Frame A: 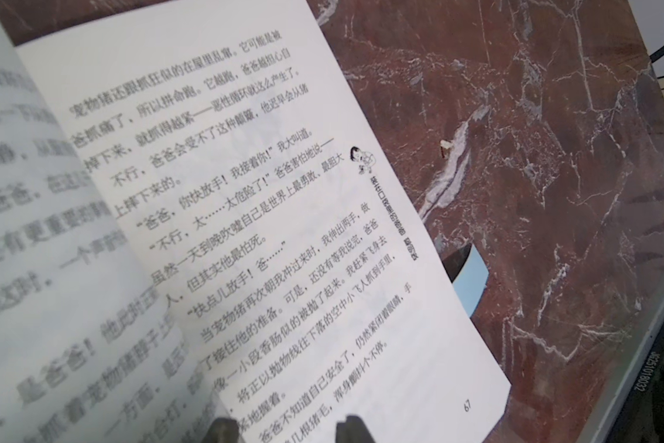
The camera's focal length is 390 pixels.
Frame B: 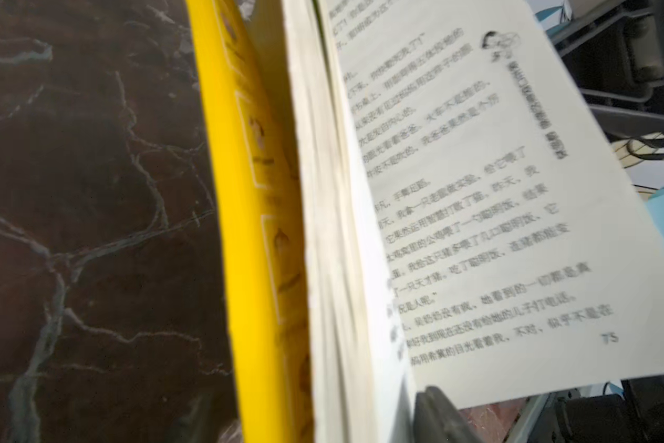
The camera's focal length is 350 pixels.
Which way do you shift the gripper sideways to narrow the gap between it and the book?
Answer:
right
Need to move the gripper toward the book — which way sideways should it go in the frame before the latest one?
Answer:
left
